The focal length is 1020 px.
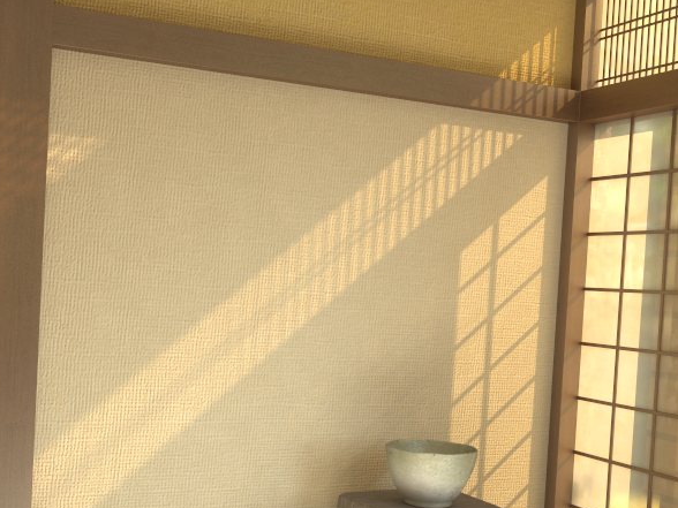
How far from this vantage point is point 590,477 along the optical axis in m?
4.52

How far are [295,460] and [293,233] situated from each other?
926 millimetres

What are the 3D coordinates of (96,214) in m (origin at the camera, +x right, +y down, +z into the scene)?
(-0.90, -0.14, 3.81)

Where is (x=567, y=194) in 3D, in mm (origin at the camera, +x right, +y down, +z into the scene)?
(1044, -272, 4678)

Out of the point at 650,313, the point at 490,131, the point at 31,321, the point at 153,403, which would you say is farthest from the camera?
the point at 490,131

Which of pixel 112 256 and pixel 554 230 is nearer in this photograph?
pixel 112 256

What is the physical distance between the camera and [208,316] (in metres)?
3.99

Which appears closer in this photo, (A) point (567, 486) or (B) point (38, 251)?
(B) point (38, 251)

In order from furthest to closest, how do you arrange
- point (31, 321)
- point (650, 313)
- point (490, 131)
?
point (490, 131) → point (650, 313) → point (31, 321)

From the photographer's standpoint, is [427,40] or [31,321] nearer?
[31,321]

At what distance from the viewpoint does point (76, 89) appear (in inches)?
149

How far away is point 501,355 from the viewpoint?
456 centimetres

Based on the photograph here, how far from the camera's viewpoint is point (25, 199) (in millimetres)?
3631

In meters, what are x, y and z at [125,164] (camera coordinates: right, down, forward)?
(-0.80, -0.33, 3.86)

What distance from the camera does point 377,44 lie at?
4306 millimetres

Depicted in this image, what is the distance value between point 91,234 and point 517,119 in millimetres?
1957

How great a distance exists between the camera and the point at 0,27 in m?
3.60

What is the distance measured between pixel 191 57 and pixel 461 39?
1241 mm

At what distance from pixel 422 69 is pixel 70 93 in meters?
1.44

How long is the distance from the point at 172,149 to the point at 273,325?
0.80 meters

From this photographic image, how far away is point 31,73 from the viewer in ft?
12.0

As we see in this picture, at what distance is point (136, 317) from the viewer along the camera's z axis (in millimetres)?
3867

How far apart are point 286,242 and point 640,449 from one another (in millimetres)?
1721
